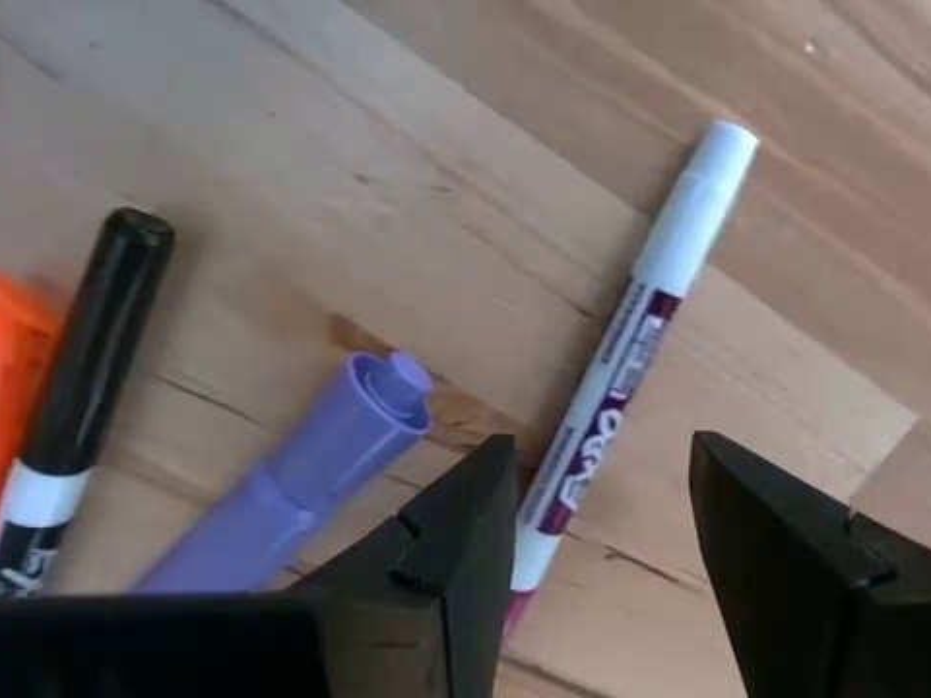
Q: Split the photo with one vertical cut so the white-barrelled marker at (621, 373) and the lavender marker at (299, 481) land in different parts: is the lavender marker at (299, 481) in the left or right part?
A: Left
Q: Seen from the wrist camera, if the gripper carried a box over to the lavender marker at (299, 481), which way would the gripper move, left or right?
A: Left
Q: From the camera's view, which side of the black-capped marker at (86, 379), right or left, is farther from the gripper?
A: Left
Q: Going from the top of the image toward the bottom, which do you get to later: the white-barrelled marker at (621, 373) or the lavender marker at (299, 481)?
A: The lavender marker
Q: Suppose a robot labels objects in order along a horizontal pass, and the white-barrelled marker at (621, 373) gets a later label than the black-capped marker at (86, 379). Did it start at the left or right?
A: Left
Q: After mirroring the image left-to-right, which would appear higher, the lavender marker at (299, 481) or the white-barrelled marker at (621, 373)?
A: The white-barrelled marker
